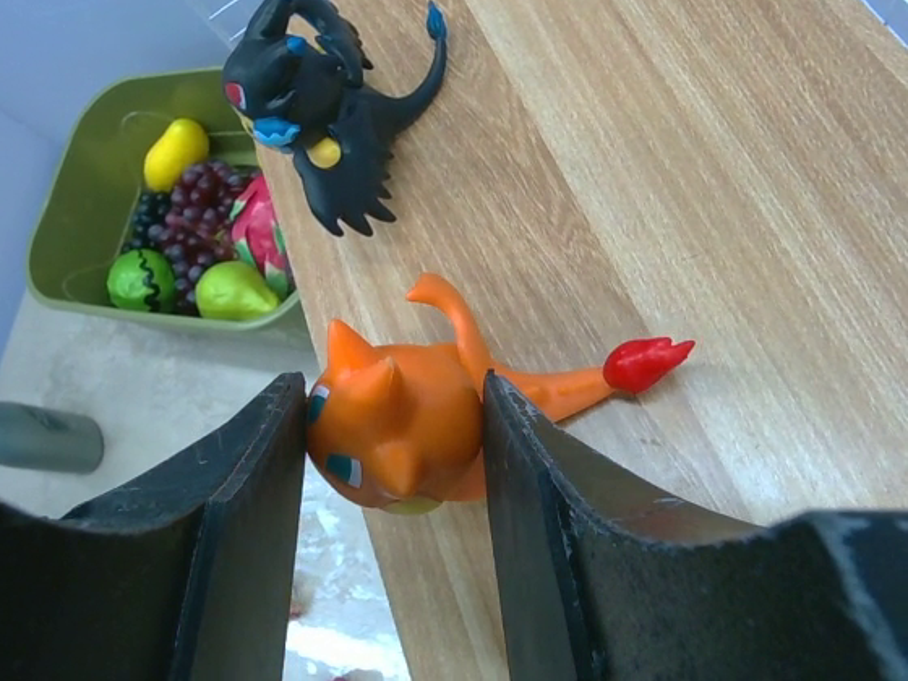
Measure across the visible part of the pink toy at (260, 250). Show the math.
Real size: about 10.4 cm
Opposite edges: (243, 192), (271, 288)
Size in pixels = sqrt((271 - 243)^2 + (288 - 192)^2) = 100 px
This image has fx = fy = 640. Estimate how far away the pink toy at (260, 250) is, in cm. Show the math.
Distance from the camera = focal length * real size / size in pixels = 640 * 10.4 / 100 = 66.6 cm
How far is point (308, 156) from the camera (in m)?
0.19
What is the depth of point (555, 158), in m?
0.20
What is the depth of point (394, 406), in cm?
12.8
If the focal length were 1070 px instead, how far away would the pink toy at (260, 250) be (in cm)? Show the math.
Distance from the camera = focal length * real size / size in pixels = 1070 * 10.4 / 100 = 111.3 cm
